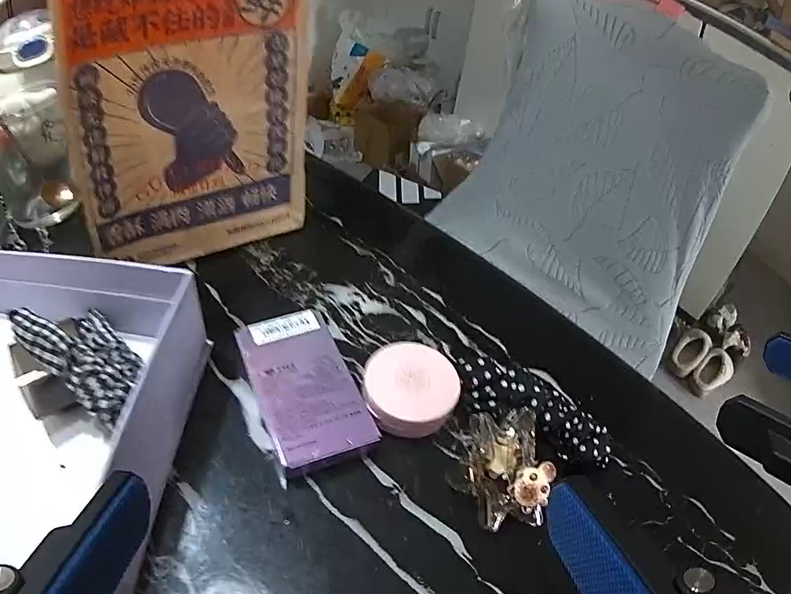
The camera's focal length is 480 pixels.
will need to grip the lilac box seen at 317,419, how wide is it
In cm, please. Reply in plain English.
5.0 cm or so.
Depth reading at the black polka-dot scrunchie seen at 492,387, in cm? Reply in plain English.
25.1 cm or so.
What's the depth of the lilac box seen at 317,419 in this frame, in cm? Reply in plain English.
23.3 cm, roughly.
